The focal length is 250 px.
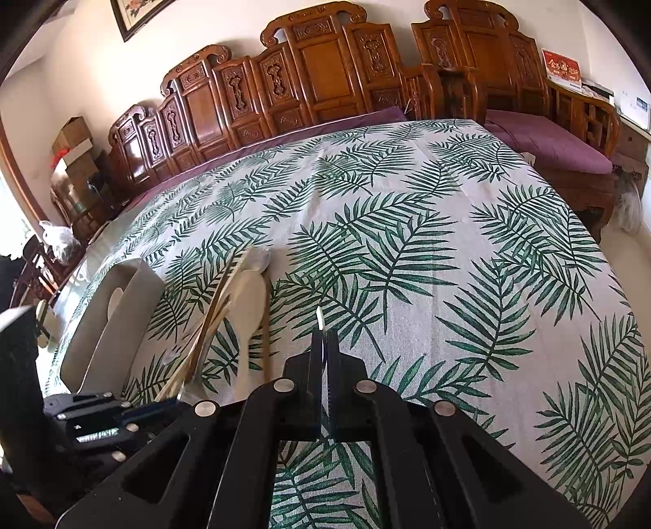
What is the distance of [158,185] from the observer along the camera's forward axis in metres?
1.311

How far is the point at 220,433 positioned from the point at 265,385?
0.077 ft

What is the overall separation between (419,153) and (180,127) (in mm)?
1440

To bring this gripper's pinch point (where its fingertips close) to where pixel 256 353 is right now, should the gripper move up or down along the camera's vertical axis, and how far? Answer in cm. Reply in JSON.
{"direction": "down", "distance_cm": 2.9}

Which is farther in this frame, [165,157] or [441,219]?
[165,157]

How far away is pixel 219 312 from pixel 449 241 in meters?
0.235

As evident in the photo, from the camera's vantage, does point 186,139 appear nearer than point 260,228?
No

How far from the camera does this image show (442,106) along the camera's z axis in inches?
18.96

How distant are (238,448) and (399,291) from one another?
173mm

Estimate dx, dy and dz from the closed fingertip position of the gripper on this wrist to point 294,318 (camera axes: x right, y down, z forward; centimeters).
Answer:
(-2.6, 0.0, 8.0)

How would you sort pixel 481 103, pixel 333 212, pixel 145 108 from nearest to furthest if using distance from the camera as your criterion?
pixel 333 212 < pixel 481 103 < pixel 145 108

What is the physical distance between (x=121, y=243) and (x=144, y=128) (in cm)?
126.0

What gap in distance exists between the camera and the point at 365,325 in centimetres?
18.7

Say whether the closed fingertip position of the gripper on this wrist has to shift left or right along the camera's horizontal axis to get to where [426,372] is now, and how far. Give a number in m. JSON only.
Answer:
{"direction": "right", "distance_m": 0.068}

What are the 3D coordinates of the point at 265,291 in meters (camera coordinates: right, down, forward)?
(-0.057, 0.016, 0.239)

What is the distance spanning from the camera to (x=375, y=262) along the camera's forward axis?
0.742 ft

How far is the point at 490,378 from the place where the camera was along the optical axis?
0.130m

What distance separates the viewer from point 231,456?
0.048 metres

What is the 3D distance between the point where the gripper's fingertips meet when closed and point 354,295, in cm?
8.5

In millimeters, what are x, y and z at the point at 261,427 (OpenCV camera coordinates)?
(-17, 43, 59)

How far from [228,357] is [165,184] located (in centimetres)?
151.4

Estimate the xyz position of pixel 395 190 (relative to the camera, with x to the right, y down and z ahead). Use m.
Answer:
(0.090, -0.106, 0.294)

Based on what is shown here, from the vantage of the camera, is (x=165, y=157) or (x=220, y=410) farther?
(x=165, y=157)

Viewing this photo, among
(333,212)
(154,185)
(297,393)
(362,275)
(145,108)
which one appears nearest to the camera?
(297,393)

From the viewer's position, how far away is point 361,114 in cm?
97.6

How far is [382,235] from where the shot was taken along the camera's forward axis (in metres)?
0.246

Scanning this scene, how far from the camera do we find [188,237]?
372 mm
